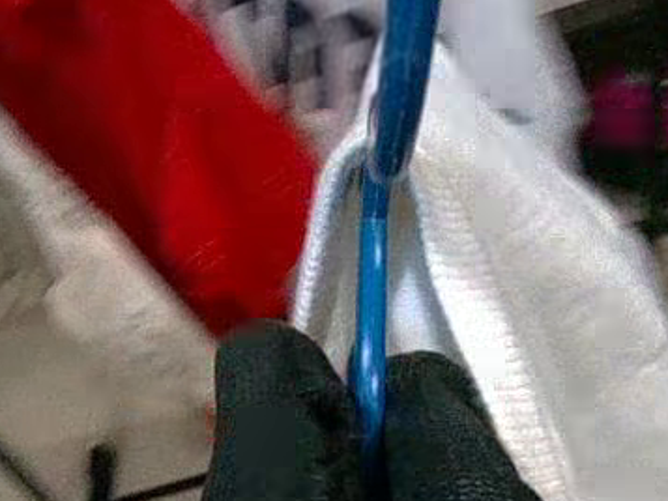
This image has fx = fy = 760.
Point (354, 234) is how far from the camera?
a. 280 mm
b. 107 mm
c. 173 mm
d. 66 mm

b. 107 mm

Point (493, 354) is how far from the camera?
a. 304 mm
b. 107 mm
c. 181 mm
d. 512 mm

b. 107 mm

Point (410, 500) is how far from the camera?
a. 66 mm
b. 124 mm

a. 66 mm

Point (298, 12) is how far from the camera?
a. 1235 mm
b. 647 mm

b. 647 mm

